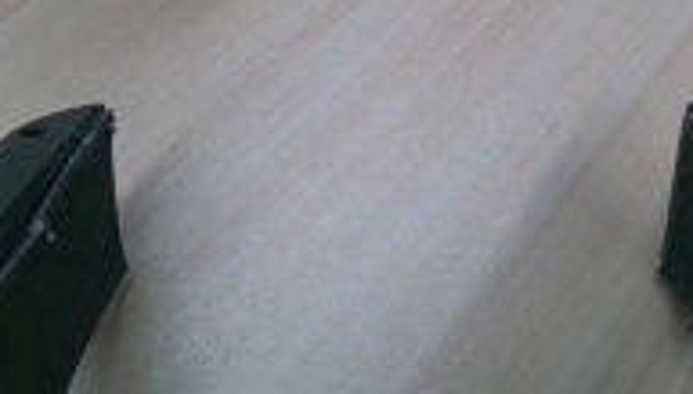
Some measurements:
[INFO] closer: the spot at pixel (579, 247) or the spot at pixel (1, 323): the spot at pixel (1, 323)
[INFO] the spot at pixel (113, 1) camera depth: 12.1 centimeters
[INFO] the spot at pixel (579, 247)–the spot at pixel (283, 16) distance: 5.6 centimeters
